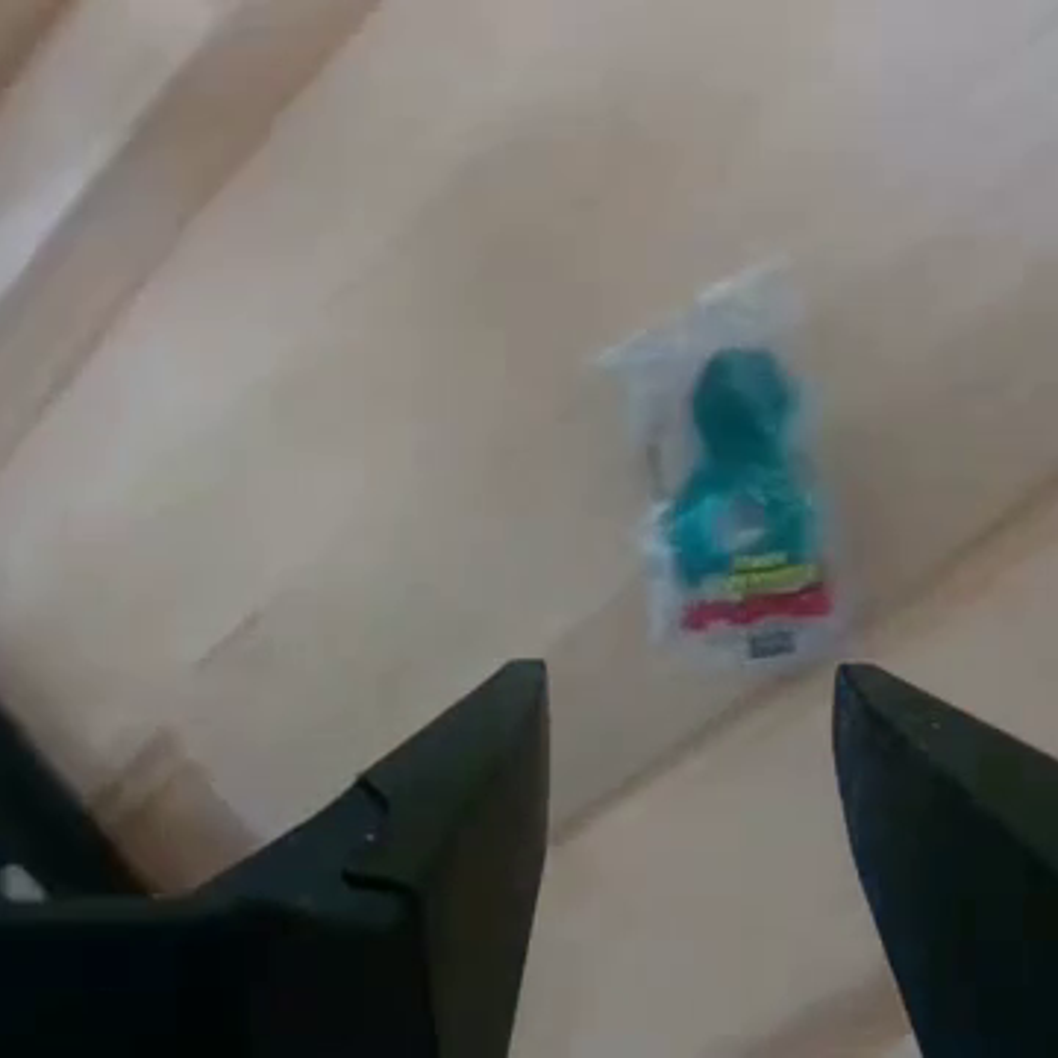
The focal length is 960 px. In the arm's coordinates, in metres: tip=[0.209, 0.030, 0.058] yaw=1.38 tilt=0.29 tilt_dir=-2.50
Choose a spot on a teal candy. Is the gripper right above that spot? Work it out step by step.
Teal candy: pixel (733, 504)
Spot straight below the gripper: (743, 591)
Gap right in the image ≈ -0.002 m
Gap up in the image ≈ 0.016 m
Image right, in the arm's axes = (cos(yaw), sin(yaw)) = (cos(1.38), sin(1.38)) = (0.190, 0.982)
Image up, in the arm's axes = (-sin(yaw), cos(yaw)) = (-0.982, 0.190)
Move = gap right · image right + gap up · image up = -0.002 · (0.190, 0.982) + 0.016 · (-0.982, 0.190) = (-0.016, 0.001) m
Goal = tip + move = (0.209, 0.030) + (-0.016, 0.001) = (0.193, 0.031) m
Length of the move = √((-0.016)² + 0.001²) = 0.016 m
Lined up (within 0.02 m)? 0.016 < 0.02, so yes
